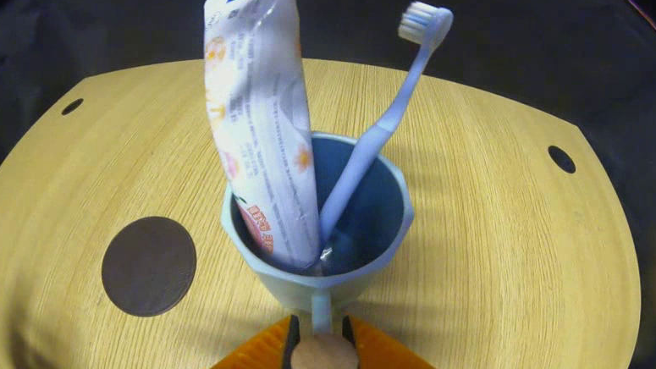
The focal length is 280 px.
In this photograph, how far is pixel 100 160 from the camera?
274 mm

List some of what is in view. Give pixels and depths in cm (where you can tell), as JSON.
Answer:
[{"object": "dark round coaster", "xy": [149, 266], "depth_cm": 19.5}, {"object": "pale blue cup", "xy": [356, 280], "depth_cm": 10.7}, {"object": "white toothpaste tube", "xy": [259, 107], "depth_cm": 8.6}, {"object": "wooden desk", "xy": [501, 250], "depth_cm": 21.6}, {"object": "light blue toothbrush", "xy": [390, 114]}]

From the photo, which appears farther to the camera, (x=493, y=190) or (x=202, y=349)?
(x=493, y=190)

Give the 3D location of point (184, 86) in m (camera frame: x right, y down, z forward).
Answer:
(-0.238, -0.195, 0.389)

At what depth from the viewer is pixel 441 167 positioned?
0.279 metres

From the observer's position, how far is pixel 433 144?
303 millimetres

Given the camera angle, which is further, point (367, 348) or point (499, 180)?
point (499, 180)

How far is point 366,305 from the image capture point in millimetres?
185

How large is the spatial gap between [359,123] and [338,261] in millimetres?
198

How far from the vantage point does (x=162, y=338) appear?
0.500 ft

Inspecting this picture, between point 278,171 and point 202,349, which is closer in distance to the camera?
point 278,171

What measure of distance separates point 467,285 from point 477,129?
0.245 m

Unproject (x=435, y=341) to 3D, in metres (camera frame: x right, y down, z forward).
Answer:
(0.085, 0.134, 0.164)

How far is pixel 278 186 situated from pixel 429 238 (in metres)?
0.172

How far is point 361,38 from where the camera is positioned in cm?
37.0

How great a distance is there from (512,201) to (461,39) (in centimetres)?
27.0

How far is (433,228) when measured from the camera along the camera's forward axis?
0.756 feet

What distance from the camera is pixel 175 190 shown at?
24.9 centimetres
